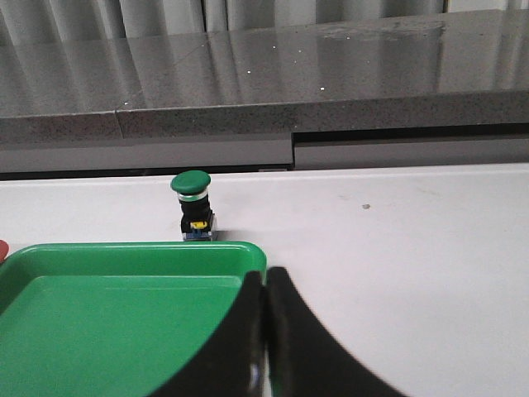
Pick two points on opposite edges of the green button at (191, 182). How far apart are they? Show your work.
Actual span ≈ 3.6 cm
Opposite edges: (171, 182), (209, 182)
Span in the image = 209 - 171 = 38 px
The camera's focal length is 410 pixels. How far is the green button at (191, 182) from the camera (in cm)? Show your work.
Depth = focal length · actual span / span in the image = 410 · 3.6 / 38 = 38.8 cm
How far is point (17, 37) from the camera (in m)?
1.045
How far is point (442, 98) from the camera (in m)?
0.477
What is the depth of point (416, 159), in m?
0.536
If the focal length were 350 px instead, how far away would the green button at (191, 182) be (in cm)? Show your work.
Depth = focal length · actual span / span in the image = 350 · 3.6 / 38 = 33.2 cm
